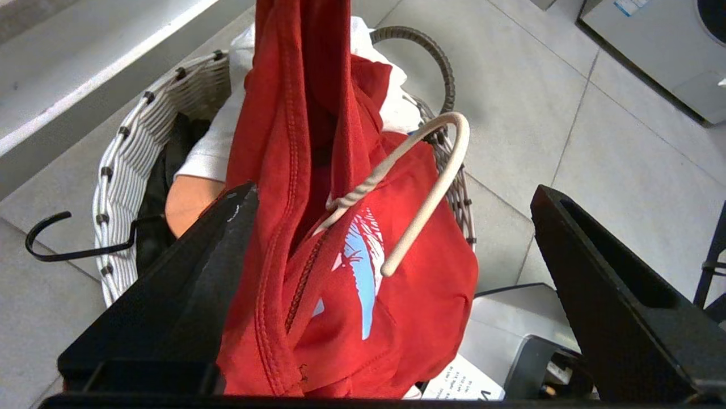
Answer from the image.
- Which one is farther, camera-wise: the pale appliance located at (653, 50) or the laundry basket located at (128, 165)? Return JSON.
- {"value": "pale appliance"}
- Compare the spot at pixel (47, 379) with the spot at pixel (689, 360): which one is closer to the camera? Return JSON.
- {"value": "spot at pixel (689, 360)"}
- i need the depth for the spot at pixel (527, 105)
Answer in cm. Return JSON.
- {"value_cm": 102.3}
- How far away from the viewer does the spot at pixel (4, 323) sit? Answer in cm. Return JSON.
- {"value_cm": 51.7}
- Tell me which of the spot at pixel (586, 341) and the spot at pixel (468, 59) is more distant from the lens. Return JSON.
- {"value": "spot at pixel (468, 59)"}
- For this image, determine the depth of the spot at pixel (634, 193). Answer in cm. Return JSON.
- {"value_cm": 104.1}
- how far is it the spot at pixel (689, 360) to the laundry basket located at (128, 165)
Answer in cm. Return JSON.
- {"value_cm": 40.3}
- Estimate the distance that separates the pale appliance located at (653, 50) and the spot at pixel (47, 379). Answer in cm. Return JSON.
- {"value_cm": 168.1}
